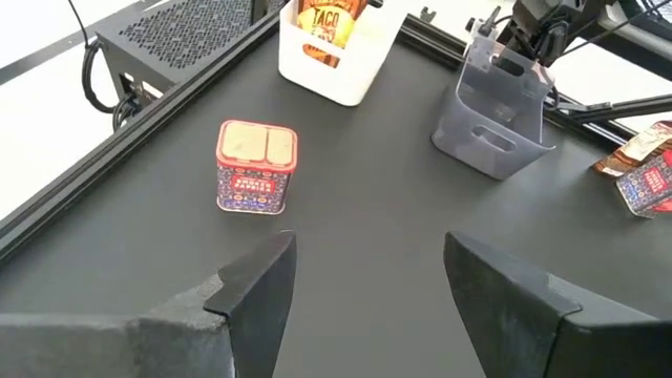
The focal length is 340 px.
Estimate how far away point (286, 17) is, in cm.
40.7
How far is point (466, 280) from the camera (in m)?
0.091
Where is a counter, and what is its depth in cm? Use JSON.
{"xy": [357, 219], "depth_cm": 37.4}
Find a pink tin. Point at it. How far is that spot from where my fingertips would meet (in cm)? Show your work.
Where the fingertips would meet: pixel (370, 251), depth ≈ 11.0 cm
Pink tin: pixel (257, 167), depth ≈ 27.9 cm
Ahead = object depth - fingertip depth = 27.9 - 11.0 = 16.9 cm
Right of the fingertips ≈ -7.7 cm
Down from the fingertips ≈ -3.9 cm
Total distance = sqrt(ahead^2 + right^2 + down^2) = sqrt(16.9^2 + (-7.7)^2 + (-3.9)^2) = 19.0 cm
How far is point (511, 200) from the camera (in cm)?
45.8
